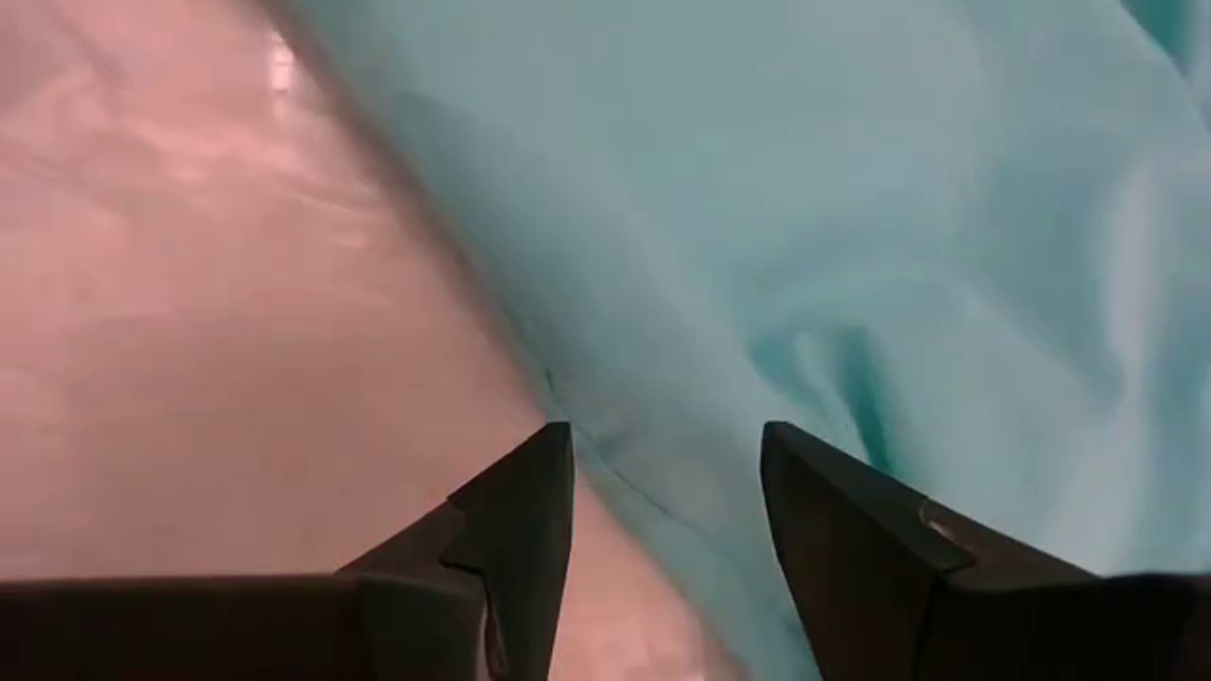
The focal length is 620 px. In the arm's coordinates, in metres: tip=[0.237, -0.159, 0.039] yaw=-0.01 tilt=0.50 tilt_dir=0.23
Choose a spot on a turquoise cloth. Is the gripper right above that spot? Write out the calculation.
Turquoise cloth: at (825, 214)
Spot straight below the gripper: (568, 388)
Gap right in the picture: about 0.070 m
Gap up in the picture: about 0.041 m
Picture right, in the arm's axes = (cos(yaw), sin(yaw)) = (cos(-0.01), sin(-0.01)) = (1.000, -0.010)
Picture up, in the arm's axes = (-sin(yaw), cos(yaw)) = (0.010, 1.000)
Move = gap right * picture right + gap up * picture up = 0.070 * (1.000, -0.010) + 0.041 * (0.010, 1.000) = (0.070, 0.040) m
Target = tip + move = (0.237, -0.159) + (0.070, 0.040) = (0.307, -0.119) m
Distance to move = sqrt(0.070^2 + 0.040^2) = 0.081 m
Lined up (within 0.02 m)? 0.081 >= 0.02, so no
